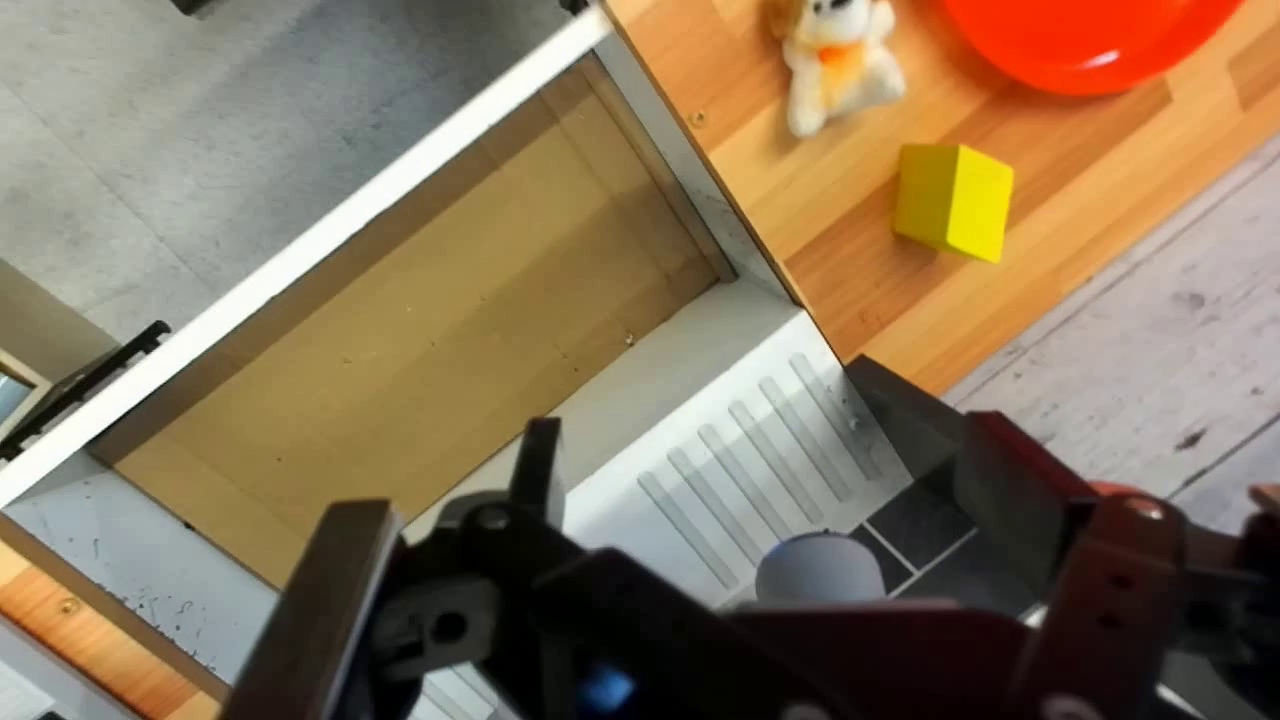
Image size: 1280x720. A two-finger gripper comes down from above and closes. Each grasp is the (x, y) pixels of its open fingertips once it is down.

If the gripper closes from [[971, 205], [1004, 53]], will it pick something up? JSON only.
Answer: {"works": false, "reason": "finger_hits_object"}

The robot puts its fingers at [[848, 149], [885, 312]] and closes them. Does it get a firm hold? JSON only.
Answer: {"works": false, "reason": "misses"}

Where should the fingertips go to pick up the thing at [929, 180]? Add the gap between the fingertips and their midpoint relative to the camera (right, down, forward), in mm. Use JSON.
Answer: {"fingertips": [[915, 113], [962, 271]], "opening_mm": 77, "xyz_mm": [133, -73, 323]}

